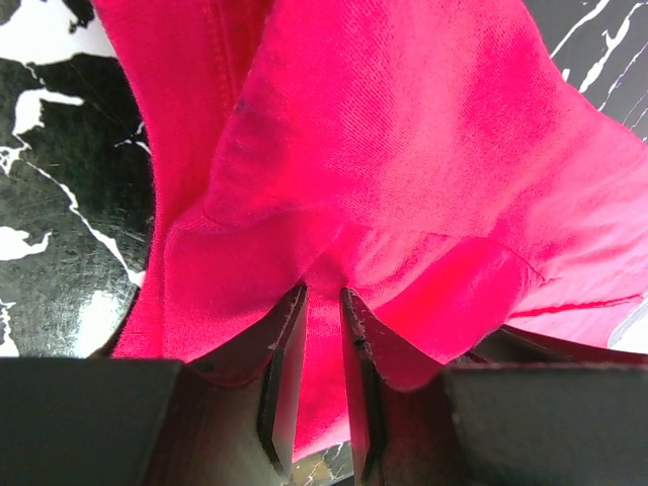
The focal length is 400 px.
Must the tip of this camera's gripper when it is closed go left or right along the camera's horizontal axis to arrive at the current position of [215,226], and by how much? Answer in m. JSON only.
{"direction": "left", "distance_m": 0.027}

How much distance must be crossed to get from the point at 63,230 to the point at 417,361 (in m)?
0.087

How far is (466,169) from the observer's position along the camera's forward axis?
143 millimetres

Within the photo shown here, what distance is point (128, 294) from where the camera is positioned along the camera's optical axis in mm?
114

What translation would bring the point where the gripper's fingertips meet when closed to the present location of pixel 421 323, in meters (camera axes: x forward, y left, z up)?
(0.037, -0.047, -0.017)

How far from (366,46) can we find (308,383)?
12.5cm

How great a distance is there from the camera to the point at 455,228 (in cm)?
16.2

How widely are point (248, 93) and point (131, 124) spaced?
0.027 meters

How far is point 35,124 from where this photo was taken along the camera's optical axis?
0.257 feet

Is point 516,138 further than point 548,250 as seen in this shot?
No

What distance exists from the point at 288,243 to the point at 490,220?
0.100 meters

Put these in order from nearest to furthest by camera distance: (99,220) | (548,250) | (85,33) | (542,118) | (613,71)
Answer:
(85,33) → (99,220) → (542,118) → (613,71) → (548,250)

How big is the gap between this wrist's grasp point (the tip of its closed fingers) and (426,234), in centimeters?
4.8

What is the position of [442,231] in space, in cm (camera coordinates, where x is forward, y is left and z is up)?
(15.8, -4.7, 0.6)

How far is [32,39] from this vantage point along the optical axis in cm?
7.1

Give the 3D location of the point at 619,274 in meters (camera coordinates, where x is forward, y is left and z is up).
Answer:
(0.369, -0.278, -0.027)

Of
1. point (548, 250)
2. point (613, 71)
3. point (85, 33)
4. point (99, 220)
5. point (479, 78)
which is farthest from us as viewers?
point (548, 250)

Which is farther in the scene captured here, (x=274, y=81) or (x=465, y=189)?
(x=465, y=189)

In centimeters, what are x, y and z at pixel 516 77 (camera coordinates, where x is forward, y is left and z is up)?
(12.7, -6.2, 5.5)

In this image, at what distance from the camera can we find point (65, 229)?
9.4 cm

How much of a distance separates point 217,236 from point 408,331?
111 mm

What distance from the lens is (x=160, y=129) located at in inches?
3.49

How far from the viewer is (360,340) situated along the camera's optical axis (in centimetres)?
9.4

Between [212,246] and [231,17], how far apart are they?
0.056m

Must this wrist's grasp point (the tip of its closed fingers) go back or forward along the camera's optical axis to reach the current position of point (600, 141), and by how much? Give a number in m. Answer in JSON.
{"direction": "forward", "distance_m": 0.025}

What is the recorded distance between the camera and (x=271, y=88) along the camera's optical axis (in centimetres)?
9.1

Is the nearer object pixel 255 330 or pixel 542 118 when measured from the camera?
pixel 255 330
